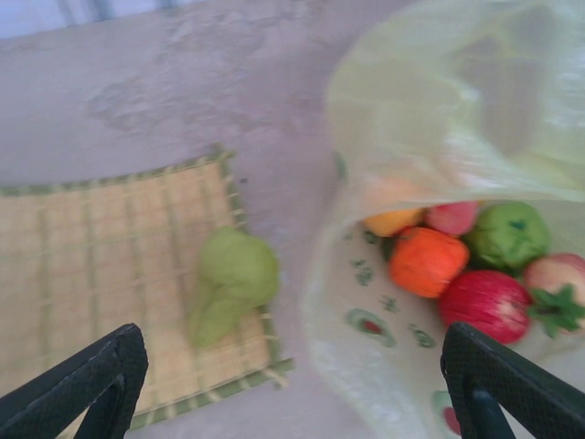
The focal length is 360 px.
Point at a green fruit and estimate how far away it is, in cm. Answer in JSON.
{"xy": [239, 281], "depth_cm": 24.3}
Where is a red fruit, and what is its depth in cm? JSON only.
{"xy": [486, 299], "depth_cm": 27.0}
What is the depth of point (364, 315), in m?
0.31
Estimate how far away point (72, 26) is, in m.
0.43
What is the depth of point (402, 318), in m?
0.31
